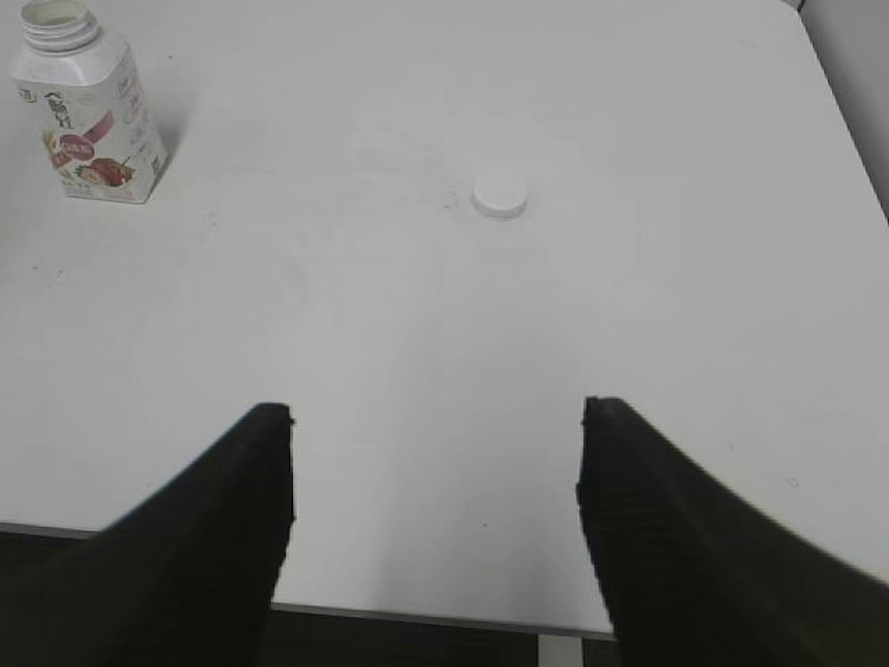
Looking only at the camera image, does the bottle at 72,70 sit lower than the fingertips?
nope

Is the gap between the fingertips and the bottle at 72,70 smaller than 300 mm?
nope

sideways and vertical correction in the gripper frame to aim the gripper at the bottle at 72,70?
left 200 mm, up 35 mm

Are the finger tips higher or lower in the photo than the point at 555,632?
higher

